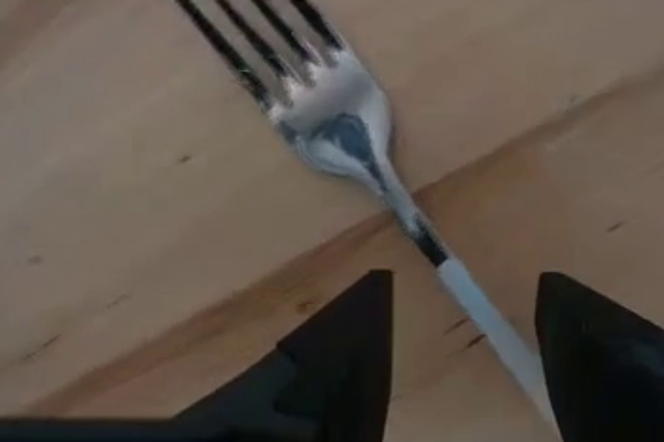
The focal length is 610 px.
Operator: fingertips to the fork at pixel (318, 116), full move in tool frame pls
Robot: Left 3.0 cm, up 2.8 cm, forward 2.5 cm.
